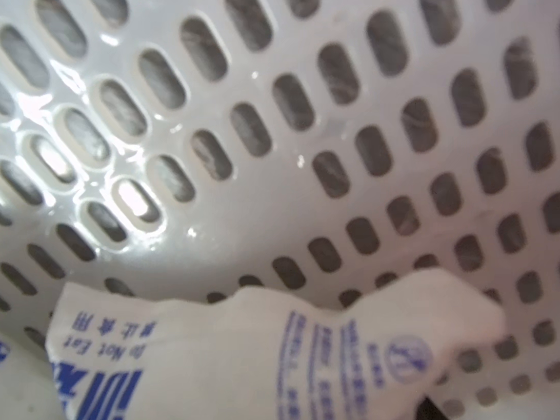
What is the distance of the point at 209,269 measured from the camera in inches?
3.59

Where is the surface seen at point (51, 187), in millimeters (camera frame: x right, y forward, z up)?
(-55, 81, 5)

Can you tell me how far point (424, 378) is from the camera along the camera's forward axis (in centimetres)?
6.1

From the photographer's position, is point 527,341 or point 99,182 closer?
point 99,182

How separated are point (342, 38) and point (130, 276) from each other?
76 mm

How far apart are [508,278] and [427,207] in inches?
1.25

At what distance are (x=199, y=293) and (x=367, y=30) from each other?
0.235ft

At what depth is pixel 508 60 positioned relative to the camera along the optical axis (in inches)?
2.60

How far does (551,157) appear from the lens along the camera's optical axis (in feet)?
0.25

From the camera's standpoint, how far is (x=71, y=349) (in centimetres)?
6.9

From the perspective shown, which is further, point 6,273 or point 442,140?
point 6,273

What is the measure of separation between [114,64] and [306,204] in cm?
4.9

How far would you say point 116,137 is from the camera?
75mm

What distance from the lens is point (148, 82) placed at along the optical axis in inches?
2.74

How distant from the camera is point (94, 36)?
0.07 m

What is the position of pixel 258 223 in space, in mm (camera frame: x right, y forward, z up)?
(-5, 85, -3)

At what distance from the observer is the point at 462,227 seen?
85 mm

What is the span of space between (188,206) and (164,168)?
0.033 ft

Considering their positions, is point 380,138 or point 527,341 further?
point 527,341

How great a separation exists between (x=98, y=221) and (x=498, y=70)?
0.09 metres

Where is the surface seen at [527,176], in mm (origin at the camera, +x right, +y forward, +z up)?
(55, 78, 7)
